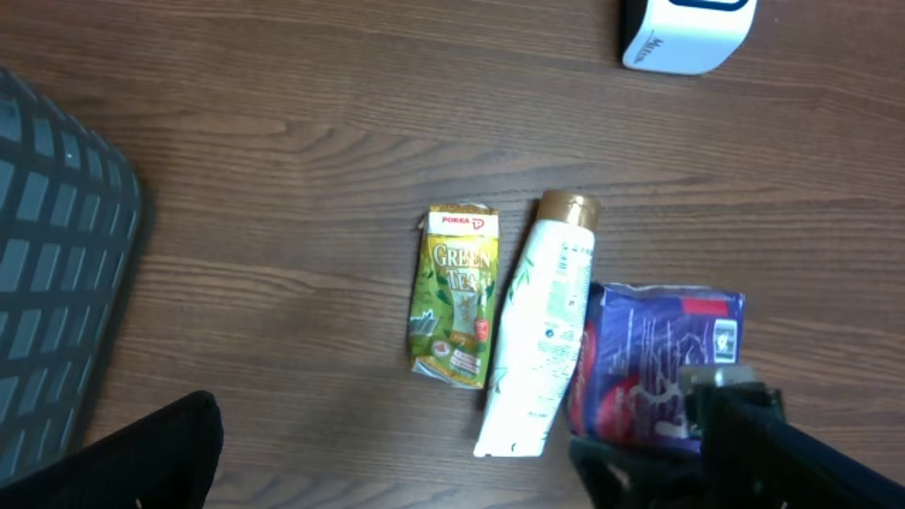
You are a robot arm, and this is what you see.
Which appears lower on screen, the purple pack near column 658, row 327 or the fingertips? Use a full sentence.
In the picture, the fingertips appear lower than the purple pack near column 658, row 327.

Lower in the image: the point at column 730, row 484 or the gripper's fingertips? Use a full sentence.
In the image, the point at column 730, row 484 appears lower than the gripper's fingertips.

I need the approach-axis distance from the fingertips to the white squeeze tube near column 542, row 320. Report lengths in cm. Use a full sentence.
Along the gripper's pointing direction, the white squeeze tube near column 542, row 320 lies ahead of the fingertips by 22.3 centimeters.

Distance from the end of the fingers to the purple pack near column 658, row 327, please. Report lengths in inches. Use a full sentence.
The purple pack near column 658, row 327 sits 11.2 inches from the gripper's fingertips.

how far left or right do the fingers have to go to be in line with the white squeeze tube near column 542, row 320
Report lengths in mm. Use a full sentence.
To line the gripper up with the white squeeze tube near column 542, row 320, it needs to move 67 millimeters right.

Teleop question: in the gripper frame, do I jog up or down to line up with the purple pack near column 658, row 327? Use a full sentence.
In the tool frame, pointing straight at the purple pack near column 658, row 327 requires the gripper to move down.

